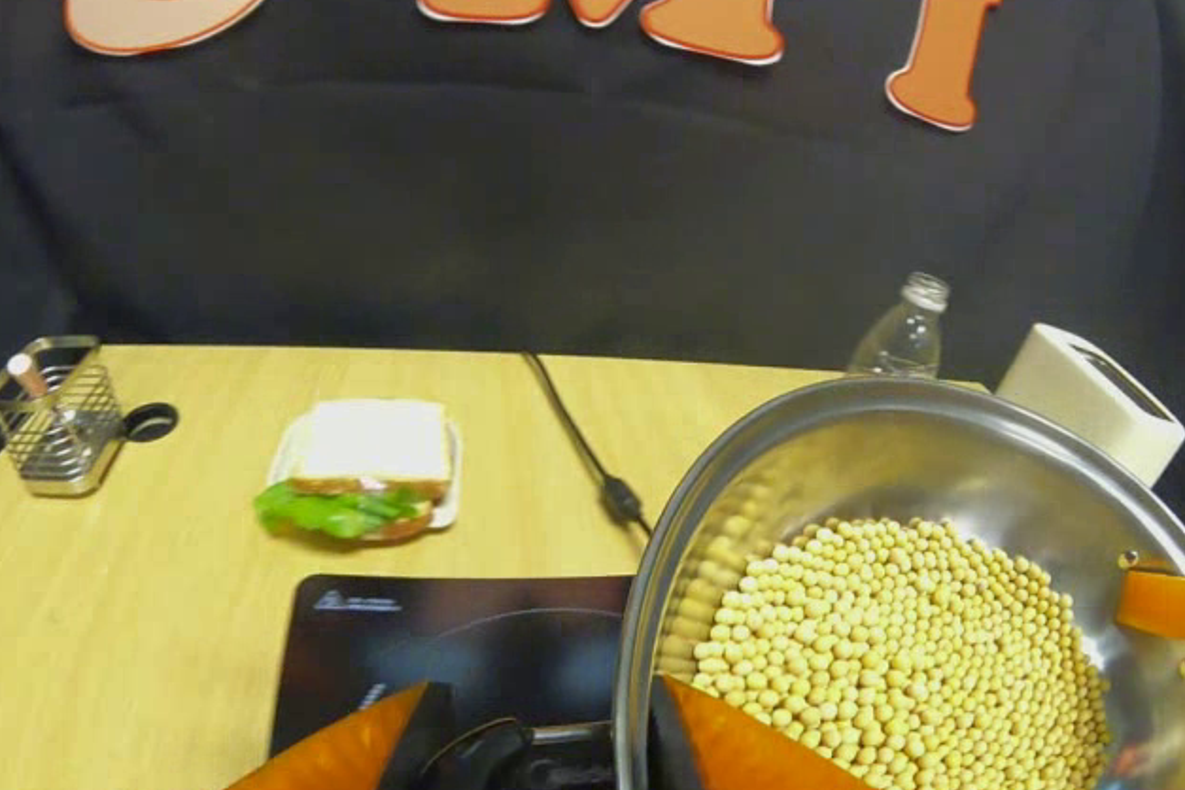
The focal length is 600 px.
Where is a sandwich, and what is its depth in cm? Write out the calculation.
Location: (367, 482)
Opposite edges: (288, 470), (452, 470)
Size in pixels = 452 − 288 = 164 px
Real size ≈ 10.2 cm
Depth = focal length × real size / size in pixels = 600 × 10.2 / 164 = 37.3 cm
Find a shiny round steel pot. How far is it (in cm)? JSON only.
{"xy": [862, 445], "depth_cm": 19.2}
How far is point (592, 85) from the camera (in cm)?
45.5
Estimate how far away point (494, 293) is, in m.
0.586
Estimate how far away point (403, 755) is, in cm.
10.1
